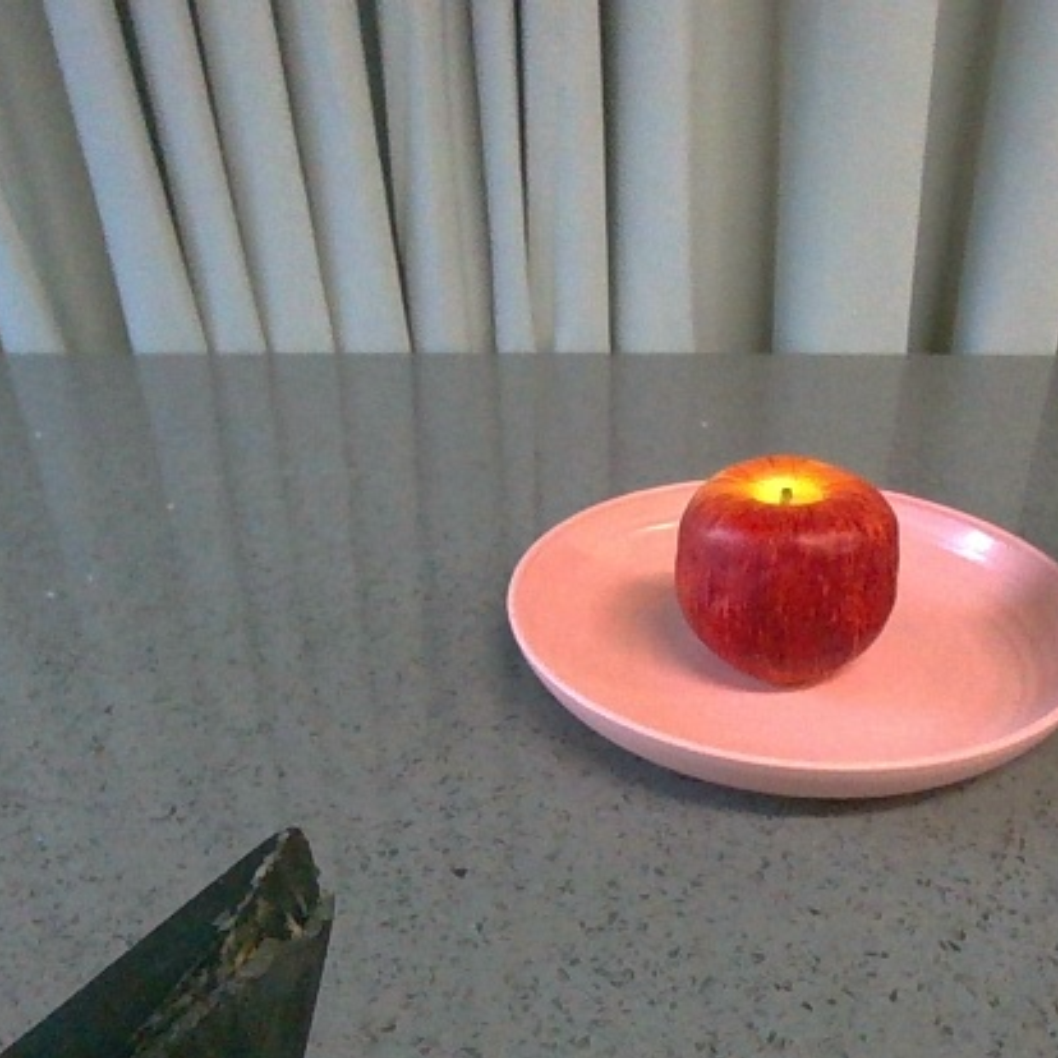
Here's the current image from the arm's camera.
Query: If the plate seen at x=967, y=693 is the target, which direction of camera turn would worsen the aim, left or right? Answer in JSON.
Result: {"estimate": "left"}
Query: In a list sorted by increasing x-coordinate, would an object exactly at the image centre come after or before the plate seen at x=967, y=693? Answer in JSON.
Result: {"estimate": "before"}
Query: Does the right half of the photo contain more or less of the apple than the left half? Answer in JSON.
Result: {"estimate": "more"}
